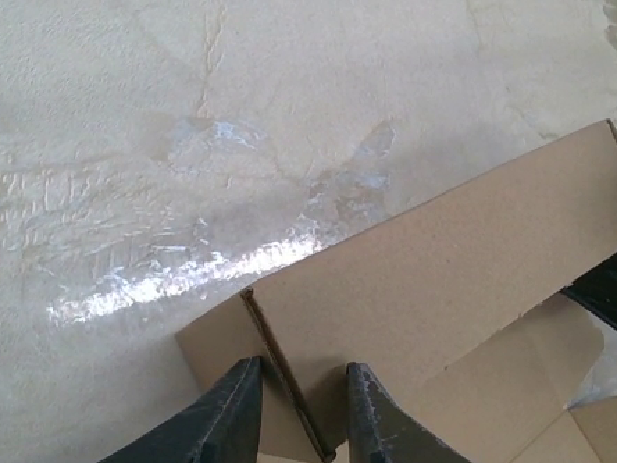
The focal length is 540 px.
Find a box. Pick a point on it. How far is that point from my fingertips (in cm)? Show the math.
Where the fingertips would meet: pixel (302, 372), depth ≈ 14.8 cm
Box: pixel (409, 295), depth ≈ 16.3 cm
Ahead = object depth − fingertip depth = 16.3 − 14.8 = 1.5 cm
Right of the fingertips ≈ 3.1 cm
Down from the fingertips ≈ -2.1 cm
Straight-line distance = √(ahead² + right² + down²) = √(1.5² + 3.1² + (-2.1)²) = 4.0 cm
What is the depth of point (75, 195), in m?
0.21
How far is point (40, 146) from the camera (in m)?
0.21
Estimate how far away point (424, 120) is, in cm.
29.8
